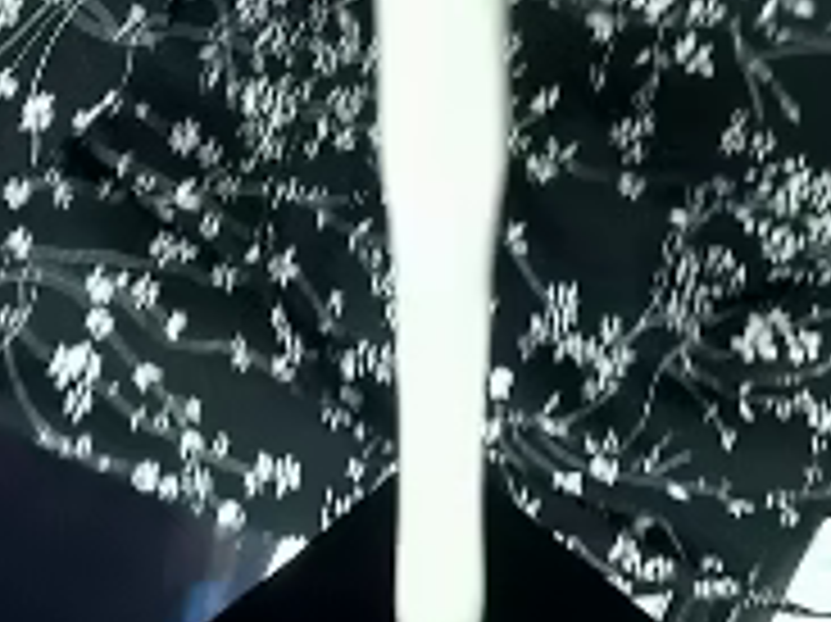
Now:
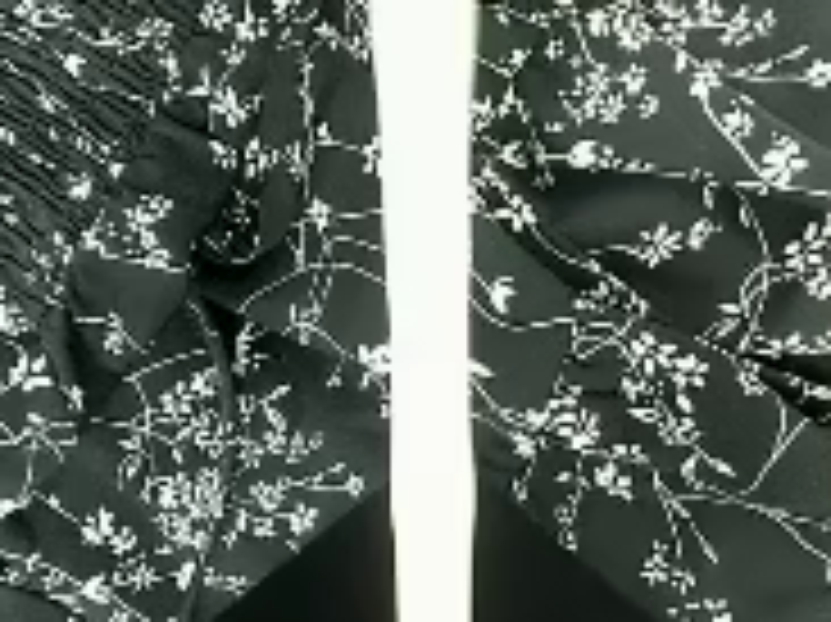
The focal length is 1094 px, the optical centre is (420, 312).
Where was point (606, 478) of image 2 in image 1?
[680, 44]
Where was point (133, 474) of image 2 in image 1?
[215, 83]
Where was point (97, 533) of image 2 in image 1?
[184, 145]
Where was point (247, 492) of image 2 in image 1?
[325, 97]
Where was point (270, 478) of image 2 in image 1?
[346, 83]
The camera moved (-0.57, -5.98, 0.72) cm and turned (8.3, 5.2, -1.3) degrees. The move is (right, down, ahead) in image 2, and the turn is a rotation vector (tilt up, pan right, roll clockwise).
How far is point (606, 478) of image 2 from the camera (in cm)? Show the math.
Match in image 1: (680, 44)
Lens distortion: small
Without the rotation = (680, 44) rotated by (-8.3, -5.2, 1.3) degrees = (576, 215)
Disparity in y = 215 - 478 = -263 px
Pixels from centre = 215 - 312 = -97 px
Depth = (focal length × move down - pixels from centre × move ahead) / disparity = (1094 × (-5.98) - (-97) × 0.72) / (-263) = (-6542.12 - (-69.84)) / (-263) = -6472.28 / (-263) = 24.6 cm
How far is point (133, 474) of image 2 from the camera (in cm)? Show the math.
Match in image 1: (215, 83)
Lens distortion: small
Without the rotation = (215, 83) rotated by (-8.3, -5.2, 1.3) degrees = (119, 236)
Disparity in y = 236 - 474 = -238 px
Pixels from centre = 236 - 312 = -76 px
Depth = (focal length × move down - pixels from centre × move ahead) / disparity = (1094 × (-5.98) - (-76) × 0.72) / (-238) = (-6542.12 - (-54.72)) / (-238) = -6487.4 / (-238) = 27.3 cm
